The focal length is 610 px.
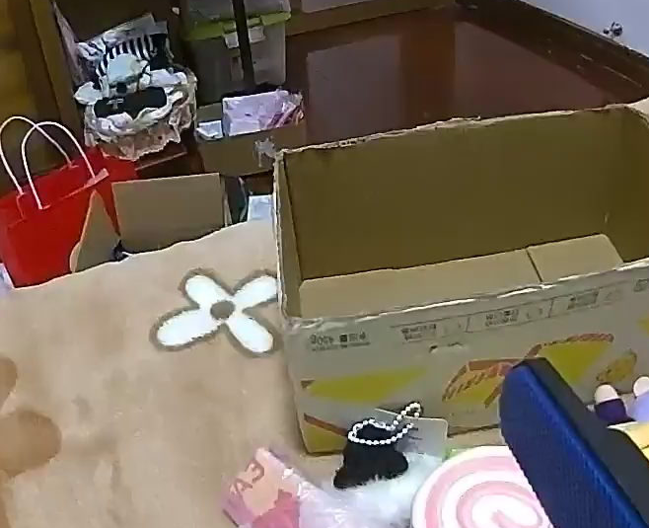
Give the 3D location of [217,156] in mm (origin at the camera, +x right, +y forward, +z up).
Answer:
(-224, 1254, 226)

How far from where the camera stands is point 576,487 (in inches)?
3.26

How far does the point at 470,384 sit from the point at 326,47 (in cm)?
182.6

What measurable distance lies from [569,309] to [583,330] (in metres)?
0.022

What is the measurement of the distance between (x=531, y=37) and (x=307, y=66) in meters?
0.811

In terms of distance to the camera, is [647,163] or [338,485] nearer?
[338,485]

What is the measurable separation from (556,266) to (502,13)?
1.909m

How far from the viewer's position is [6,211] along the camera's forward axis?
799mm

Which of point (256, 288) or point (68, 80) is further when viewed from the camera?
point (68, 80)

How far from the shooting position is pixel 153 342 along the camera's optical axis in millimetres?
399

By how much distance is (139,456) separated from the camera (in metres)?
0.331

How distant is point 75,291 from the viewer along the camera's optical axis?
436mm

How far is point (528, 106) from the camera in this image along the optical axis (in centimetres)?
159.4

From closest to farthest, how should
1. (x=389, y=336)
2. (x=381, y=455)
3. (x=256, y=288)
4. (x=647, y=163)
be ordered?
1. (x=389, y=336)
2. (x=381, y=455)
3. (x=647, y=163)
4. (x=256, y=288)

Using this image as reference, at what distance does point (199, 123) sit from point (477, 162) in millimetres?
1019

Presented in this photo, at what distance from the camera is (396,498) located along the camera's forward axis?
0.902ft

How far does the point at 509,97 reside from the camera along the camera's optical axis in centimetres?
164.8

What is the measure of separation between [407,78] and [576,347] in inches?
62.30

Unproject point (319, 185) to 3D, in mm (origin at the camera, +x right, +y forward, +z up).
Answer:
(-3, 375, 49)

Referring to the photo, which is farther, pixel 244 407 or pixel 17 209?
pixel 17 209

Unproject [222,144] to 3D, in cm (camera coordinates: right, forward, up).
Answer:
(-21.2, 124.3, 24.9)

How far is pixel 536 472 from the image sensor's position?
96 mm

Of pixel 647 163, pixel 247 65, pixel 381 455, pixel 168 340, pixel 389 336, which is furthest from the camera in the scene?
pixel 247 65
